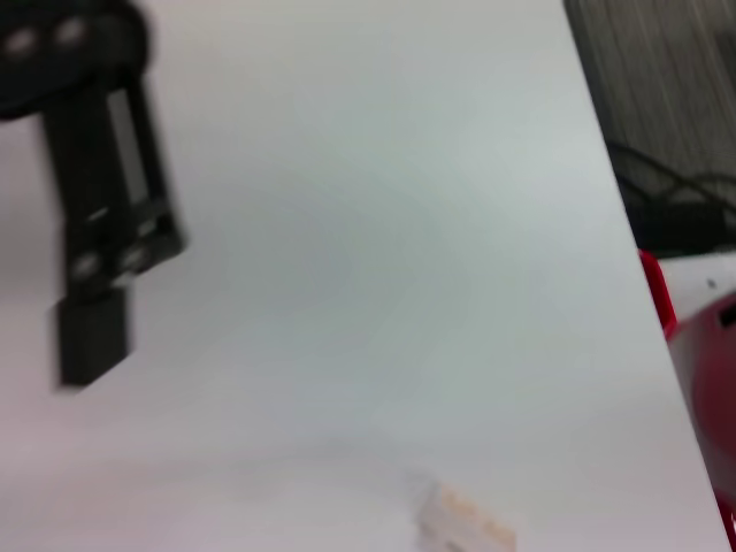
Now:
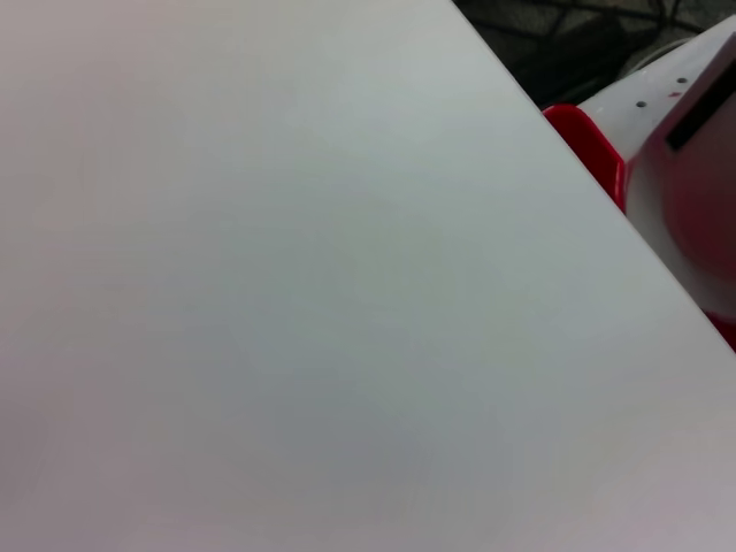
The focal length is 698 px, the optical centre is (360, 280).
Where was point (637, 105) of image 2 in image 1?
[708, 282]
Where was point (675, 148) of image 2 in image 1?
[724, 325]
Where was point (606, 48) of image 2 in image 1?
[702, 229]
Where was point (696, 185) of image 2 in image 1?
[730, 363]
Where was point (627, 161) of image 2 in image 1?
[679, 322]
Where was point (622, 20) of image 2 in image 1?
[725, 211]
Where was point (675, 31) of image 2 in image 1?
out of view
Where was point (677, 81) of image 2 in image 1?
out of view
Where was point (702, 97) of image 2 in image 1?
out of view
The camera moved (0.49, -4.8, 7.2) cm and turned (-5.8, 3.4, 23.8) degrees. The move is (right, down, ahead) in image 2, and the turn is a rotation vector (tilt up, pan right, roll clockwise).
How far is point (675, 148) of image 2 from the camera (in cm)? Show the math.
Match in image 1: (724, 325)
Lens distortion: small
Without the rotation = (724, 325) rotated by (5.8, -3.4, -23.8) degrees = (650, 117)
Disparity in y = 117 - 148 = -31 px
Pixels from centre = 117 - 280 = -163 px
Depth = (focal length * move down - pixels from centre * move ahead) / disparity = (698 * (-4.8) - (-163) * 7.2) / (-31) = (-3350.4 - (-1173.6)) / (-31) = -2176.8 / (-31) = 70.2 cm
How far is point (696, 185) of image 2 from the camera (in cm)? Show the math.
Match in image 1: (730, 363)
Lens distortion: small
Without the rotation = (730, 363) rotated by (5.8, -3.4, -23.8) degrees = (669, 149)
Disparity in y = 149 - 185 = -36 px
Pixels from centre = 149 - 280 = -131 px
Depth = (focal length * move down - pixels from centre * move ahead) / disparity = (698 * (-4.8) - (-131) * 7.2) / (-36) = (-3350.4 - (-943.2)) / (-36) = -2407.2 / (-36) = 66.9 cm
